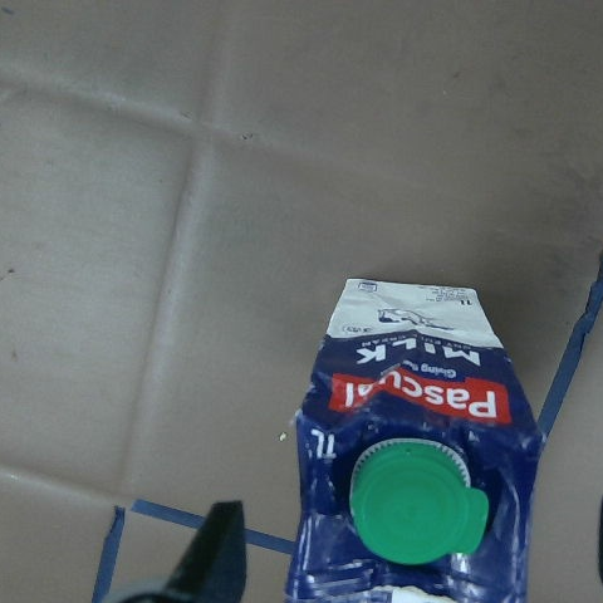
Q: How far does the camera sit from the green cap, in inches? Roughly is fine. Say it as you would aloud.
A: Six inches.
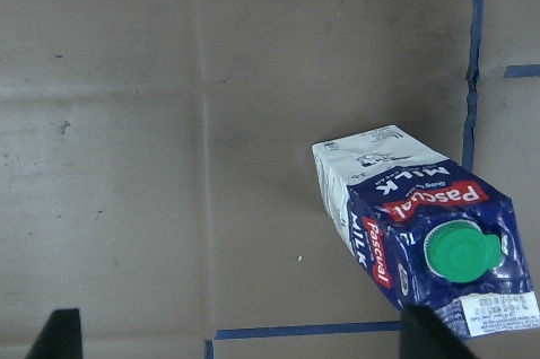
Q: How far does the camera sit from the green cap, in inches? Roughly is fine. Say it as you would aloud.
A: Eleven inches.
